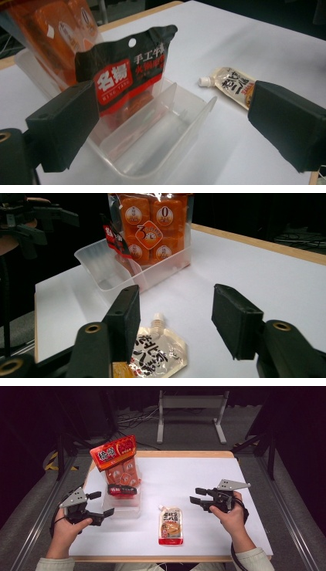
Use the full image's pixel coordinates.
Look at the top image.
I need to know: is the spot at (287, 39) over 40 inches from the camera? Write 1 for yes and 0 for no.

0

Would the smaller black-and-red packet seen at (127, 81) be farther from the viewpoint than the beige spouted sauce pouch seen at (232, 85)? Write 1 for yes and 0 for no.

0

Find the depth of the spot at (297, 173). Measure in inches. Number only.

8.5

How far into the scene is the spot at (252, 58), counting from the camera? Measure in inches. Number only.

15.6

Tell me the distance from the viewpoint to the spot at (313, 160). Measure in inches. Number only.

2.4

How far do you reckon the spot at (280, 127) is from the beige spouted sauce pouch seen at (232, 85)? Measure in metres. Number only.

0.246

